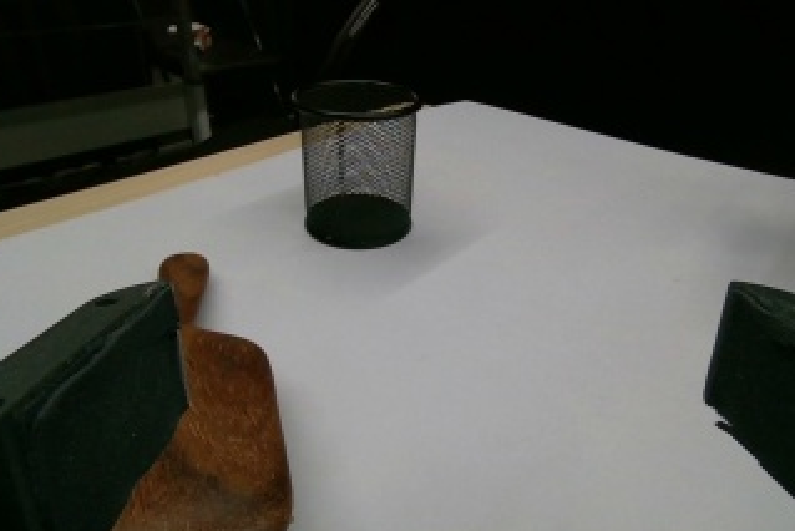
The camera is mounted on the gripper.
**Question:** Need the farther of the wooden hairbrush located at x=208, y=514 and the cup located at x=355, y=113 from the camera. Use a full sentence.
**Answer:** Between the wooden hairbrush located at x=208, y=514 and the cup located at x=355, y=113, the one lying at greater depth is the cup.

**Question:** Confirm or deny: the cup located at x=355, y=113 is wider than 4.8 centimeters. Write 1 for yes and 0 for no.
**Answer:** 1

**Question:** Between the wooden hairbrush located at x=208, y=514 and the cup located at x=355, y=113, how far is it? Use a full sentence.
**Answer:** A straight line from the cup located at x=355, y=113 to the wooden hairbrush located at x=208, y=514 would be 28.0 centimeters long.

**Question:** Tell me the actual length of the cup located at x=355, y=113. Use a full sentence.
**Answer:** At full length, the cup located at x=355, y=113 measures close to 12.5 centimeters.

